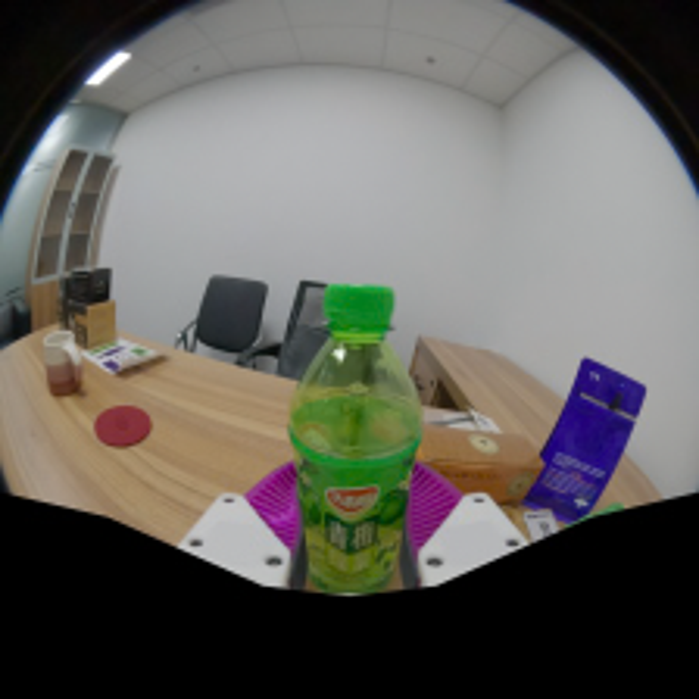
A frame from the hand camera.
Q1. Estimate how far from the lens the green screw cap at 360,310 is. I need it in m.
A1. 0.092

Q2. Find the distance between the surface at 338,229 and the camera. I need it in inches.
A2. 54.4

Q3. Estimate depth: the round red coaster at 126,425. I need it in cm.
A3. 23.2

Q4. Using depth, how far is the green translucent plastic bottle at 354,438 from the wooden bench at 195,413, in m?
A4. 0.318

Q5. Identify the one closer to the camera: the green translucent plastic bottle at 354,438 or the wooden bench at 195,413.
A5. green translucent plastic bottle

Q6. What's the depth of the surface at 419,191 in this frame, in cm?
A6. 129.9

